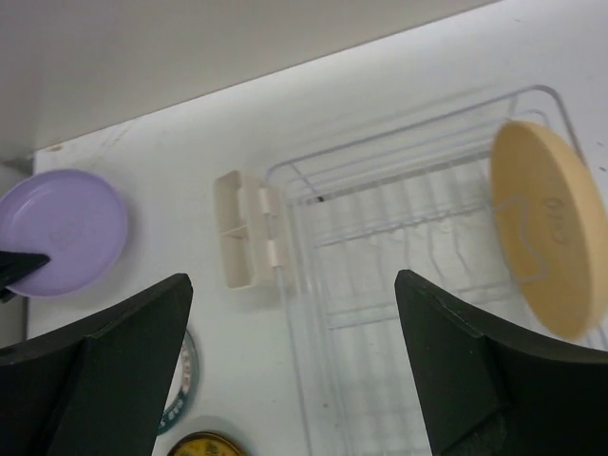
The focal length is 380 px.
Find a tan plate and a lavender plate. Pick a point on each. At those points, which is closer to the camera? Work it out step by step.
Tan plate: at (533, 218), depth: about 32.7 cm
Lavender plate: at (64, 214), depth: about 59.6 cm
Comparison: 32.7 < 59.6
Closer to the camera: tan plate
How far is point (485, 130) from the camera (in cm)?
47.0
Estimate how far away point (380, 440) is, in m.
0.446
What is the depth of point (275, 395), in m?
0.495
